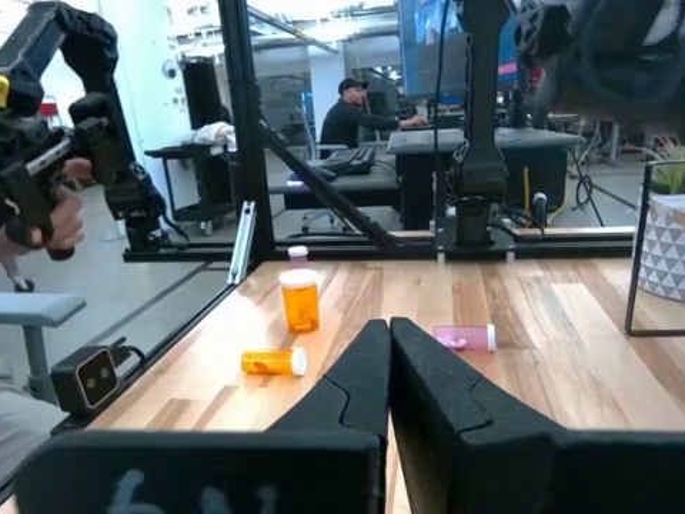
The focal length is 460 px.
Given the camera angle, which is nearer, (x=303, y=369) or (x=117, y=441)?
(x=117, y=441)

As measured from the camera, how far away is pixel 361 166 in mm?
1381

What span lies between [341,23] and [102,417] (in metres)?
3.85

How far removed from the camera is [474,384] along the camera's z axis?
0.07 metres

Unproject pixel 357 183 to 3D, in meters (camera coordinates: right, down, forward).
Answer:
(0.041, -0.195, 1.233)

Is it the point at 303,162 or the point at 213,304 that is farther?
the point at 303,162

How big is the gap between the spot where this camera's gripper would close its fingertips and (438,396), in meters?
0.04

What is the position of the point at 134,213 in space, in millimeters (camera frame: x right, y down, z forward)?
(-385, -81, 864)

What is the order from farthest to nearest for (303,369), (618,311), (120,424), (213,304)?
(213,304)
(618,311)
(303,369)
(120,424)

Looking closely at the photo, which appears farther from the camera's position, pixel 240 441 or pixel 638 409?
pixel 638 409

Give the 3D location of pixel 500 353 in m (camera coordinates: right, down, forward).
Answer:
(0.162, 0.098, 0.472)

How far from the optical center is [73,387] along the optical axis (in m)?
0.40

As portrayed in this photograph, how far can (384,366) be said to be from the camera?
0.08 m

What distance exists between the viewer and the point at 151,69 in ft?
13.13

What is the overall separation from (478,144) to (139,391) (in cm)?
54.8

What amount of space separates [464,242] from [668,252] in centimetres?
28.9

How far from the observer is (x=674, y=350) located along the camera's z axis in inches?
17.85

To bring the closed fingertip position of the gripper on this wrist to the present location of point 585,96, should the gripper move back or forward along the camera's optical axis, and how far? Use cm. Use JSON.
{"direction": "forward", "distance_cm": 25.9}

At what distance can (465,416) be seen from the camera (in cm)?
6.2

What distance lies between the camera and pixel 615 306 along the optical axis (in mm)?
555

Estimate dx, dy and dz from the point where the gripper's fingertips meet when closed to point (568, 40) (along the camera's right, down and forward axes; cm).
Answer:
(17.1, -19.3, 26.1)

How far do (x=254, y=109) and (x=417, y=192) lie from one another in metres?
0.54

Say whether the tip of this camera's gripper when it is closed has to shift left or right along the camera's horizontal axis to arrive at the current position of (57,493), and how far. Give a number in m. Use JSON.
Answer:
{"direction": "left", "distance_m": 0.033}

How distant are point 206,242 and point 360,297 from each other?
1.386ft

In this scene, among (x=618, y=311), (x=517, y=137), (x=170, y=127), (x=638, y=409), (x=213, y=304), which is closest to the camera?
(x=638, y=409)

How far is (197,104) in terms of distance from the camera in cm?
407.1
